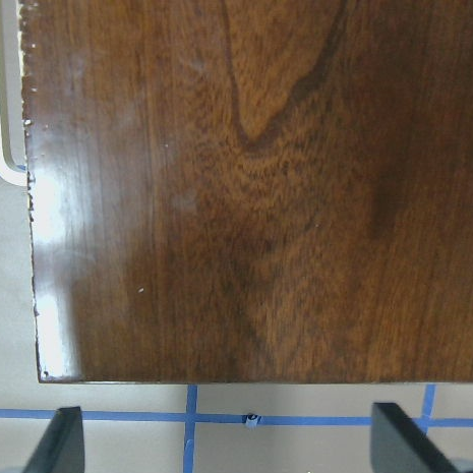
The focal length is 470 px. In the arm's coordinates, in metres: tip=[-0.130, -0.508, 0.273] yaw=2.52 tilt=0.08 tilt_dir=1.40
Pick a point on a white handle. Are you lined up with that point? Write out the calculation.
White handle: at (6, 168)
Spot straight below the gripper: (207, 332)
Error right in the picture: about -0.108 m
Error up in the picture: about 0.082 m
Picture right, in the arm's axes = (cos(yaw), sin(yaw)) = (cos(2.52), sin(2.52)) = (-0.813, 0.582)
Picture up, in the arm's axes = (-sin(yaw), cos(yaw)) = (-0.582, -0.813)
Move = error right * picture right + error up * picture up = -0.108 * (-0.813, 0.582) + 0.082 * (-0.582, -0.813) = (0.040, -0.130) m
New position = tip + move = (-0.130, -0.508) + (0.040, -0.130) = (-0.090, -0.638) m
Distance to move = sqrt(0.040^2 + (-0.130)^2) = 0.136 m
Lined up (within 0.02 m)? 0.136 >= 0.02, so no
